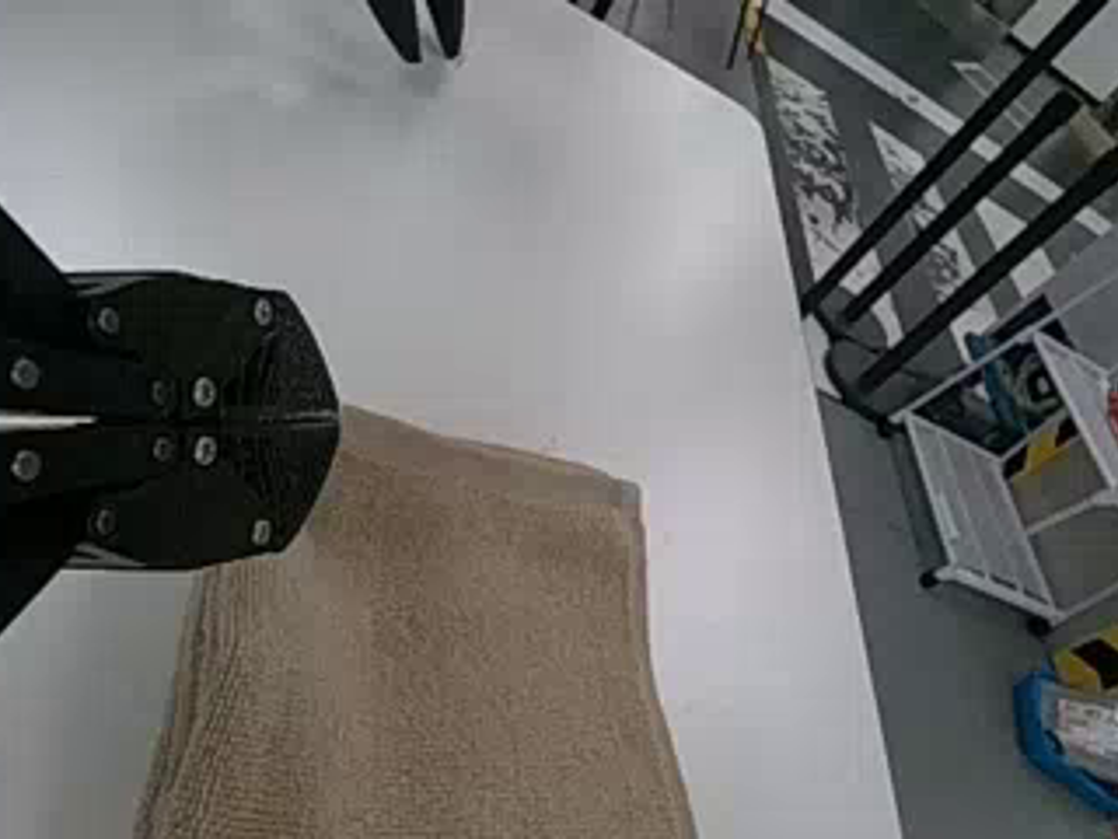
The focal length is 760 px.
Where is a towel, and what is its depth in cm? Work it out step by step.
Position in the image: (469, 644)
Edge pixels: (190, 624), (644, 624)
Apparent size = 644 − 190 = 454 px
Physical size ≈ 17.8 cm
Depth = focal length × physical size / apparent size = 760 × 17.8 / 454 = 29.8 cm
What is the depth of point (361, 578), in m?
0.292
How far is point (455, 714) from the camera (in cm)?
27.5
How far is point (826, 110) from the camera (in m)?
4.076
